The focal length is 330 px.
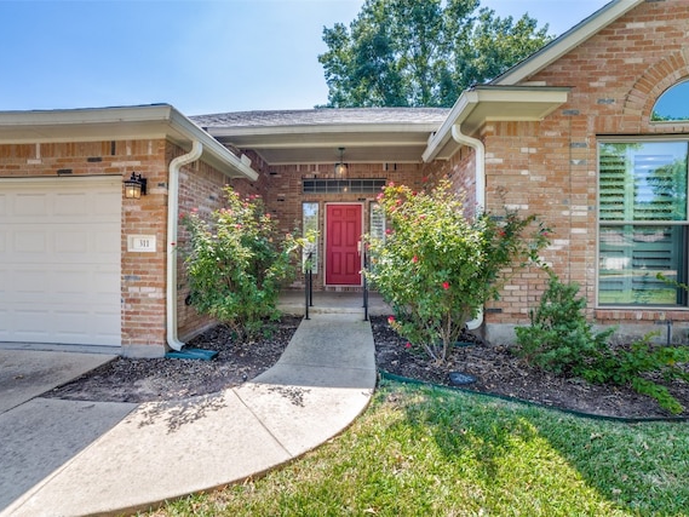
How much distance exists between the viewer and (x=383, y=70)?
1814 cm

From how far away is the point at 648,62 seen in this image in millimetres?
4307

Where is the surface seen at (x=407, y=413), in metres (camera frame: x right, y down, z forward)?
(0.49, 1.23, 2.66)

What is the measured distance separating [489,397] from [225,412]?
2302 mm

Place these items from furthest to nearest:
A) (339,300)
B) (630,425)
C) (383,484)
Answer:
1. (339,300)
2. (630,425)
3. (383,484)

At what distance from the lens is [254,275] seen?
185 inches

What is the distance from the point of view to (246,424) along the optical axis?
252 centimetres

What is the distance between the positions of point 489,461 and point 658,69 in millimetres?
5196

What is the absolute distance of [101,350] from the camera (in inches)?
165

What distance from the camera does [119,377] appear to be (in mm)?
3510

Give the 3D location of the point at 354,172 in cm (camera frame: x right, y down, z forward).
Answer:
(20, -195, 757)

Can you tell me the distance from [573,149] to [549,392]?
10.00ft

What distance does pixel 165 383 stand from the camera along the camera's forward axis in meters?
3.35

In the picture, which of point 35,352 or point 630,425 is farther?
point 35,352

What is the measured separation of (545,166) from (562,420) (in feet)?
10.1

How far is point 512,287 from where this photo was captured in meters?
4.31

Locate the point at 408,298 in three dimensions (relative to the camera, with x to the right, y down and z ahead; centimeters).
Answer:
(69, 43, 365)

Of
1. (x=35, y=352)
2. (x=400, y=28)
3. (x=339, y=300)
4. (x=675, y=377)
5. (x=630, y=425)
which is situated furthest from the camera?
(x=400, y=28)

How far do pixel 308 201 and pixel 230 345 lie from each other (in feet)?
13.6

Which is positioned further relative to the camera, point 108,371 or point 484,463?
point 108,371

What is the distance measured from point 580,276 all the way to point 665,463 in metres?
2.61

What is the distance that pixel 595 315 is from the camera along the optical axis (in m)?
4.39

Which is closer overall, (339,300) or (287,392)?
(287,392)
